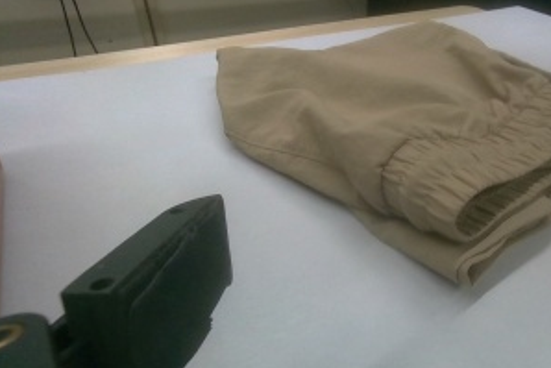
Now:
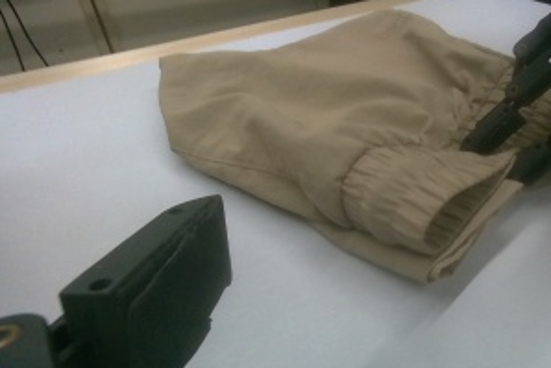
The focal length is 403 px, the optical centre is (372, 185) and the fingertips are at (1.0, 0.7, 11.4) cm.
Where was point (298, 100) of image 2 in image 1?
[344, 98]
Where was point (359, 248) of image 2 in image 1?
[396, 239]
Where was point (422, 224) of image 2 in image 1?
[455, 208]
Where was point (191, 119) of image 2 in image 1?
[247, 110]
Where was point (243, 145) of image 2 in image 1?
[295, 135]
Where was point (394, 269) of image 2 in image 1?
[427, 262]
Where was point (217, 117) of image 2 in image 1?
[272, 111]
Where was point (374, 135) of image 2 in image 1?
[415, 129]
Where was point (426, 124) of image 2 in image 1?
[465, 122]
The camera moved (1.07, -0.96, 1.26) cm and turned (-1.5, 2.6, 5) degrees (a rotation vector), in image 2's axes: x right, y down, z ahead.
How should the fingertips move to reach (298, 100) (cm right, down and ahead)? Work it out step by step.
In image 1: (344, 98)
Lens distortion: small
Corrected for the turn = (344, 98) rotated by (1.5, -2.6, -5) degrees = (317, 90)
Shift in x = 317 − 298 = 19 px
Pixels from centre = 317 − 372 = -55 px
Depth = (focal length × move right − pixels from centre × move ahead) ÷ shift = (403 × 1.07 − (-55) × 1.26) ÷ 19 = (431.21 − (-69.3)) ÷ 19 = 500.51 ÷ 19 = 26.3 cm
Right of the camera = (x − centre x) × depth ÷ focal length = (298 − 372) × 26.3 ÷ 403 = -4.8 cm
Down from the camera = (y − centre y) × depth ÷ focal length = (100 − 185) × 26.3 ÷ 403 = -5.5 cm
From the fingertips = (right, down, depth) − fingertips = (-4.8, -5.5, 26.3) − (1.0, 0.7, 11.4) = (-5.8, -6.2, 14.9) cm
Is that point where the fingertips would close? no
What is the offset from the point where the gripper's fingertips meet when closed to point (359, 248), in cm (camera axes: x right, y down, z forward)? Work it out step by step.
In image 1: (396, 239)
Lens distortion: small
Corrected for the turn = (396, 239) rotated by (1.5, -2.6, -5) degrees = (382, 227)
Shift in x = 382 − 359 = 23 px
Pixels from centre = 382 − 372 = 10 px
Depth = (focal length × move right − pixels from centre × move ahead) ÷ shift = (403 × 1.07 − 10 × 1.26) ÷ 23 = (431.21 − 12.6) ÷ 23 = 418.61 ÷ 23 = 18.2 cm
Right of the camera = (x − centre x) × depth ÷ focal length = (359 − 372) × 18.2 ÷ 403 = -0.6 cm
Down from the camera = (y − centre y) × depth ÷ focal length = (248 − 185) × 18.2 ÷ 403 = 2.8 cm
From the fingertips = (right, down, depth) − fingertips = (-0.6, 2.8, 18.2) − (1.0, 0.7, 11.4) = (-1.6, 2.1, 6.8) cm
Is that point where the fingertips would close? no
